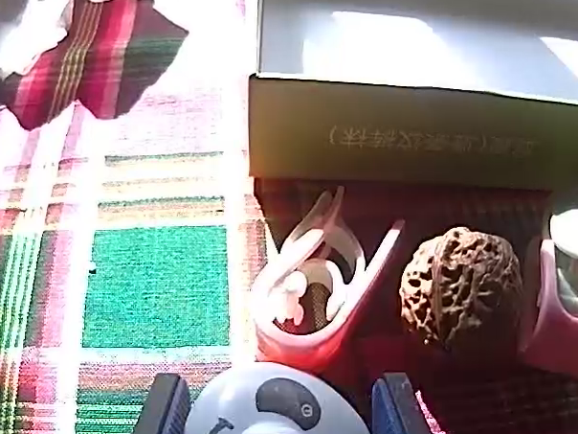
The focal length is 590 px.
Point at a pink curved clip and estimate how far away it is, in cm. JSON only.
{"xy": [308, 351], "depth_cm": 12.5}
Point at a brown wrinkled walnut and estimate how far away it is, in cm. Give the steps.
Position in the image: (462, 285)
Edge pixels: (451, 355), (470, 229)
Apparent span = sqrt((470 - 451)**2 + (355 - 229)**2) = 127 px
Real span ~ 2.8 cm
Depth = focal length * real span / apparent span = 590 * 2.8 / 127 = 13.0 cm
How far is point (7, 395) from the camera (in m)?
0.127
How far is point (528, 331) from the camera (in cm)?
12.5
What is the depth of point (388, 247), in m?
0.137
